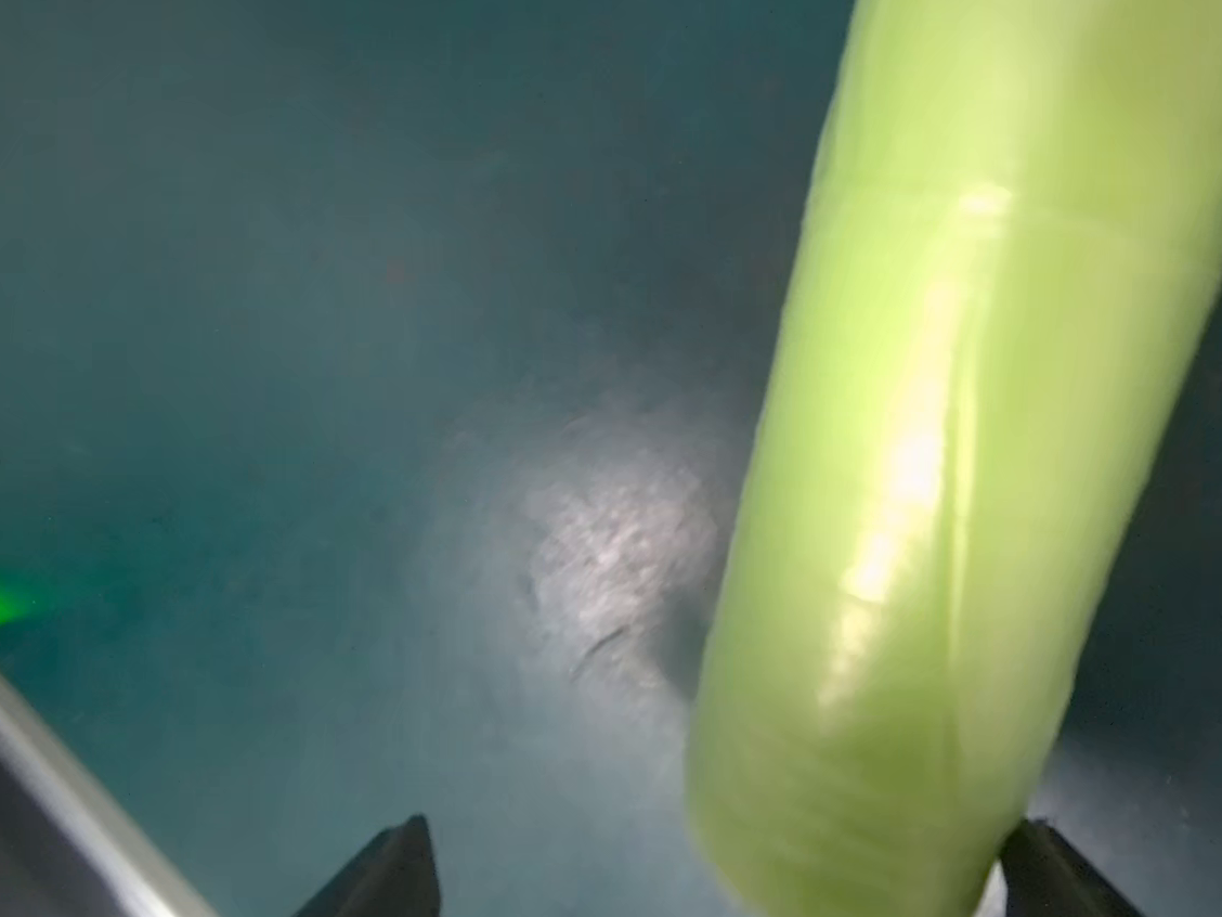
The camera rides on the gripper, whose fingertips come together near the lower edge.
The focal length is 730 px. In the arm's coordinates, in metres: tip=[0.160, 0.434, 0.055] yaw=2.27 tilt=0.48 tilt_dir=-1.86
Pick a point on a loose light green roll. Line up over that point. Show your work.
Loose light green roll: pixel (992, 386)
Going straight down, the gripper lands at: (731, 885)
Error right in the image ≈ 0.029 m
Error up in the image ≈ 0.059 m
Image right, in the arm's axes = (cos(yaw), sin(yaw)) = (cos(2.27), sin(2.27)) = (-0.644, 0.765)
Image up, in the arm's axes = (-sin(yaw), cos(yaw)) = (-0.765, -0.644)
Move = error right · image right + error up · image up = 0.029 · (-0.644, 0.765) + 0.059 · (-0.765, -0.644) = (-0.064, -0.016) m
Target = tip + move = (0.160, 0.434) + (-0.064, -0.016) = (0.096, 0.418) m
Length of the move = √((-0.064)² + (-0.016)²) = 0.066 m
Already lined up (within 0.02 m)? 0.066 ≥ 0.02, so no
